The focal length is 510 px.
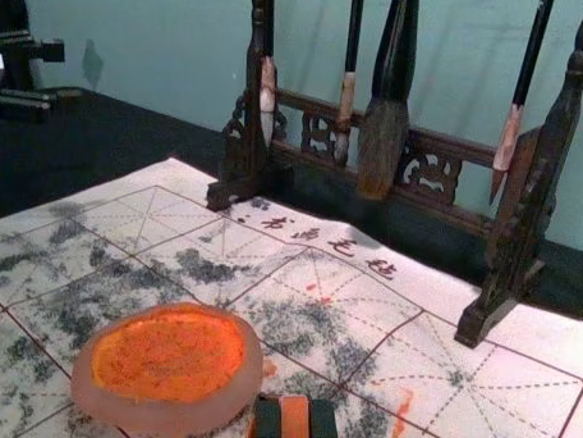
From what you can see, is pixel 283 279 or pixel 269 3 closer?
pixel 283 279

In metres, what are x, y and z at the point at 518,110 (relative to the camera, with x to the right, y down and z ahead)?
(0.125, -0.059, 0.287)

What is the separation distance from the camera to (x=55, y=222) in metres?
0.432

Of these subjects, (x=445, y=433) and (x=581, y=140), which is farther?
(x=581, y=140)

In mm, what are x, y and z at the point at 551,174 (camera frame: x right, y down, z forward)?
(147, -25, 293)

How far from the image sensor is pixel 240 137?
455 mm

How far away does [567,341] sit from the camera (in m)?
0.310

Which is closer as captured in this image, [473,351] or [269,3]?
[473,351]

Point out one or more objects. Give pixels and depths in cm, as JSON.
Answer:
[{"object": "small orange-ended block", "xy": [295, 421], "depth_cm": 14.9}]

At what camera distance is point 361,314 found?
321 millimetres

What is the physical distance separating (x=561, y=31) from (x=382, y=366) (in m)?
0.289

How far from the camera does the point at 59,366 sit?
279 mm

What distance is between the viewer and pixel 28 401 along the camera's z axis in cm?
25.5

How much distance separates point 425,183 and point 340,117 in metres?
0.077

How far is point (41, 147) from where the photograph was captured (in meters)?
0.586

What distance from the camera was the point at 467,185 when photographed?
1.496 ft

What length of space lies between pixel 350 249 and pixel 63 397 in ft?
0.753

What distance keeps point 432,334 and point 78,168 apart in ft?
1.334
